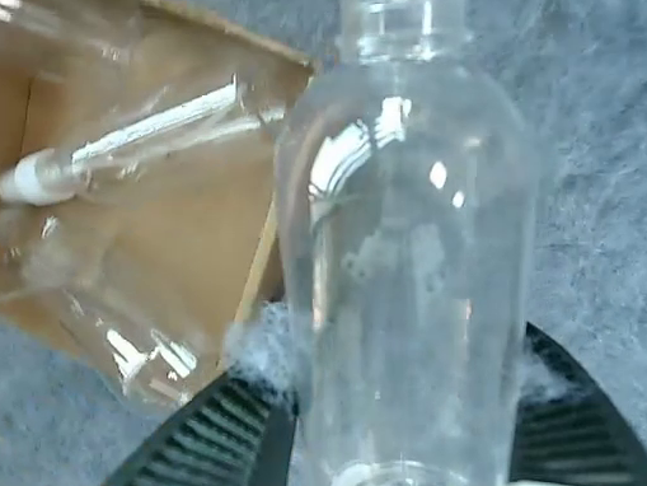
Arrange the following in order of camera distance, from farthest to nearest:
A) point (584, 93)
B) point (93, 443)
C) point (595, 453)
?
1. point (93, 443)
2. point (584, 93)
3. point (595, 453)

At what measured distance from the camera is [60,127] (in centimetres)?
27.2

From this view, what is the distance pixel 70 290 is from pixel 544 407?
0.811ft

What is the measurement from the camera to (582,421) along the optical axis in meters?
0.093

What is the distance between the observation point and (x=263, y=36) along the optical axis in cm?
23.7

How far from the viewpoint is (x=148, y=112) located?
0.805 ft

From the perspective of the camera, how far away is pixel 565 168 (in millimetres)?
214

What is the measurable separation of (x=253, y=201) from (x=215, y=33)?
0.068 m

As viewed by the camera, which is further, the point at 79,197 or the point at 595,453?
the point at 79,197

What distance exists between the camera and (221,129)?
23.8 cm

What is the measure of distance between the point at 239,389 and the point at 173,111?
158 mm

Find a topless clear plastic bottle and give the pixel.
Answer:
(402,206)

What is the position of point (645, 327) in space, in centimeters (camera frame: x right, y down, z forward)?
(12.4, 3.3, 21.7)

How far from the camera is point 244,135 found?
23.7 centimetres

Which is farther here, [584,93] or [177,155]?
[177,155]

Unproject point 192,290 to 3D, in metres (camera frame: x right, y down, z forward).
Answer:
(-0.061, 0.022, 0.268)

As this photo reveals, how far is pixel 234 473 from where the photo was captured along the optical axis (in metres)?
0.093

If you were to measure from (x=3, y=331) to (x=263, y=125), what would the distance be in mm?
195
